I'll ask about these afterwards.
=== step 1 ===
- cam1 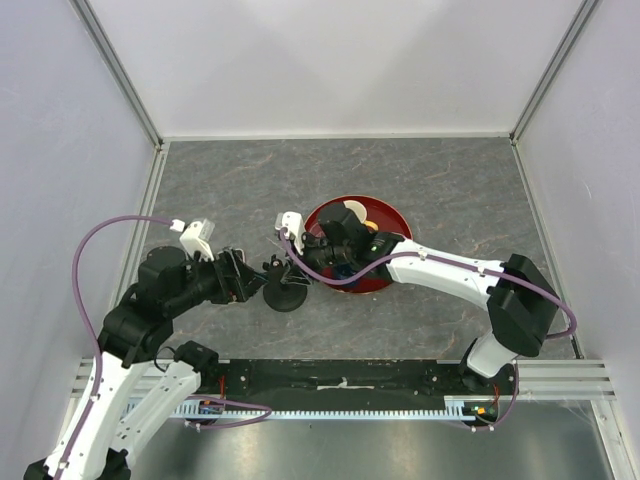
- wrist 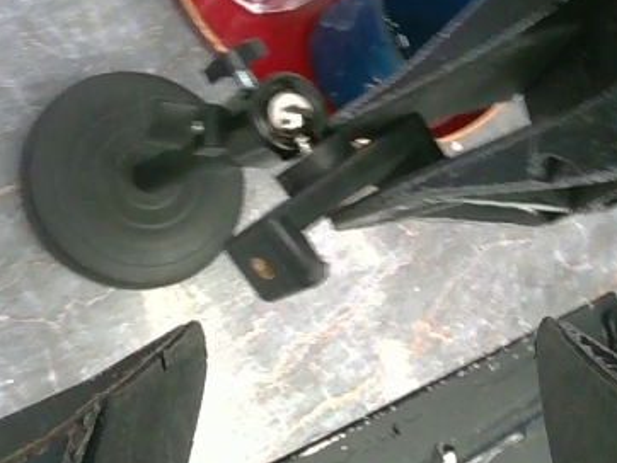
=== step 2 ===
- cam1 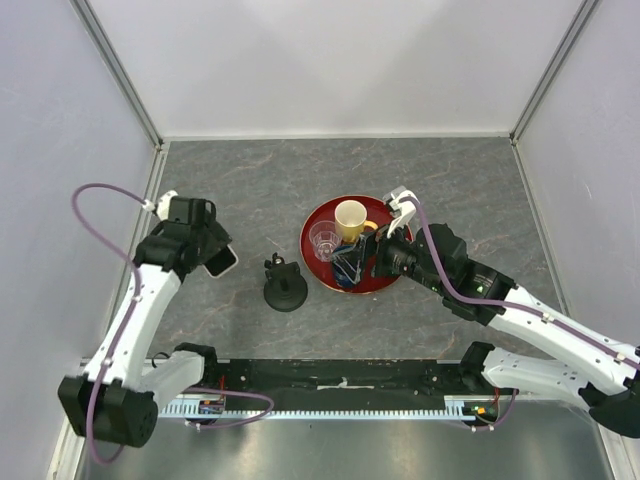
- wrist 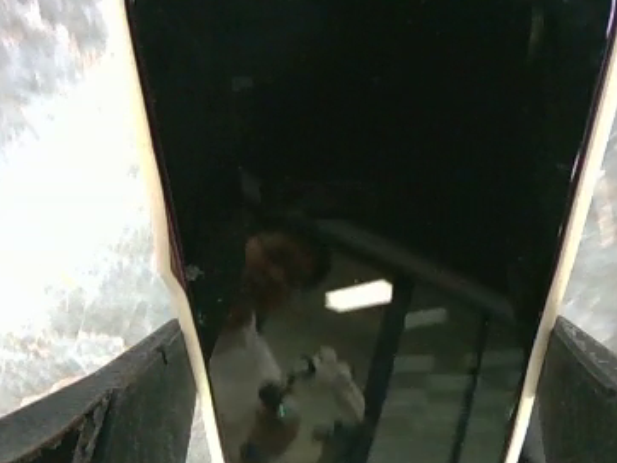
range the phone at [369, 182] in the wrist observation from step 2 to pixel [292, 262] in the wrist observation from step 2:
0.02 m
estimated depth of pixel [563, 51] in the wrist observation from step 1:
0.19 m
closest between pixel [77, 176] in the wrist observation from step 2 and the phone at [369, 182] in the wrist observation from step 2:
The phone at [369, 182] in the wrist observation from step 2
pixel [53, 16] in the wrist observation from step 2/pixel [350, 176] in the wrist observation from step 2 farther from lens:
Pixel [53, 16] in the wrist observation from step 2
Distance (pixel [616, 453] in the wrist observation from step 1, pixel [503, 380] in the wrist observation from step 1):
0.40 m
